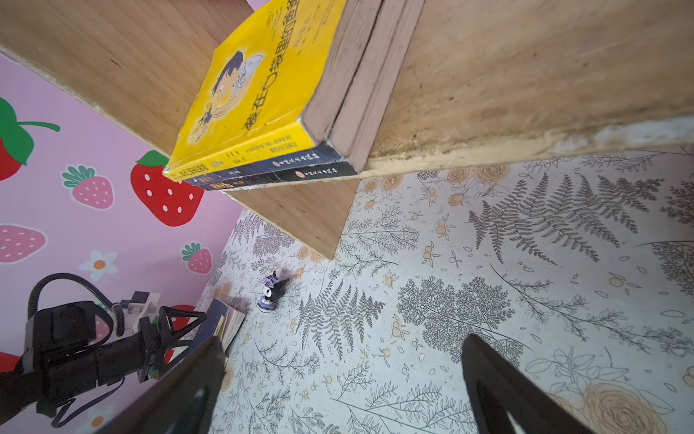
On the wrist cam picture, the yellow cartoon-cover paperback is away from where the fingers aim, vertically, by 6.5 cm up.
The small dark figurine sits 42.0 cm from the camera.
For the fingers to line up with the small dark figurine, the hand should shift 11.7 cm left.
The lateral move that lines the hand up with the yellow cartoon-cover paperback is 5.7 cm left.
The camera is separated from the yellow cartoon-cover paperback by 14.2 cm.
